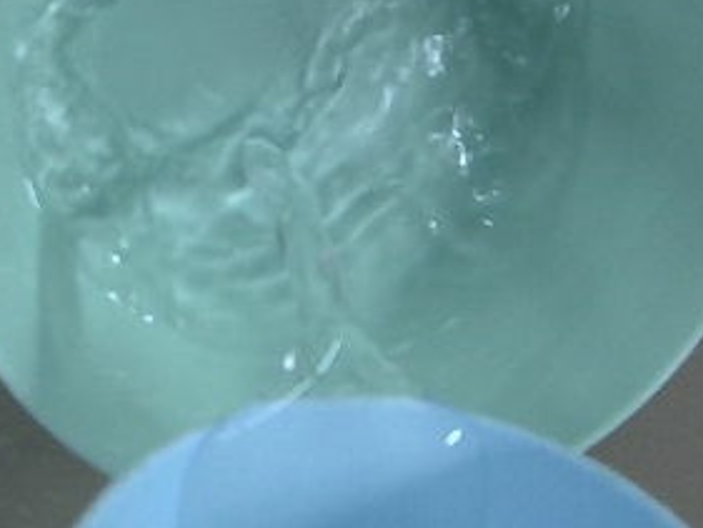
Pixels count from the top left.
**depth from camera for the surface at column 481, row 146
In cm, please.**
Close to 19.7 cm.

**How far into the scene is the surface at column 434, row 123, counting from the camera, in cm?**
That's 19.5 cm.

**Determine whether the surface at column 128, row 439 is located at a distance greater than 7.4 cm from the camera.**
Yep.

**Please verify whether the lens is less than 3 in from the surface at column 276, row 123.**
Nope.

